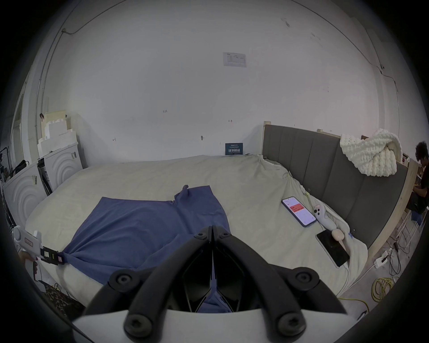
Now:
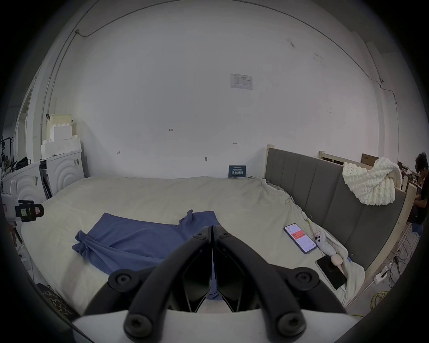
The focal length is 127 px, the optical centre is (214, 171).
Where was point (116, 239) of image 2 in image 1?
[113, 220]
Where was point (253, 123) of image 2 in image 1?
[248, 100]
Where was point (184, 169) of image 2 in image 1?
[180, 149]
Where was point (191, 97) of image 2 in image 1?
[184, 77]
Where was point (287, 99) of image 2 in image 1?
[283, 76]
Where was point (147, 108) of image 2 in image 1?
[140, 92]
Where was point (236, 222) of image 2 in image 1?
[232, 195]
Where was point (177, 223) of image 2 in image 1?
[173, 199]
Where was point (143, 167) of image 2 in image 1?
[139, 151]
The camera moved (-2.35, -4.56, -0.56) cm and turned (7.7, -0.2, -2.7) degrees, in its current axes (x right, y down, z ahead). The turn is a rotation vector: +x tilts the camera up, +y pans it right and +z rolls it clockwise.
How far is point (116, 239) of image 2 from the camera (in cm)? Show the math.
Match in image 1: (113, 220)
Lens distortion: too large to triangulate
Depth ≈ 36.1 cm
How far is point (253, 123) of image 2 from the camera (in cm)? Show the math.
Match in image 1: (248, 100)
Lens distortion: too large to triangulate
Depth ≈ 114.4 cm
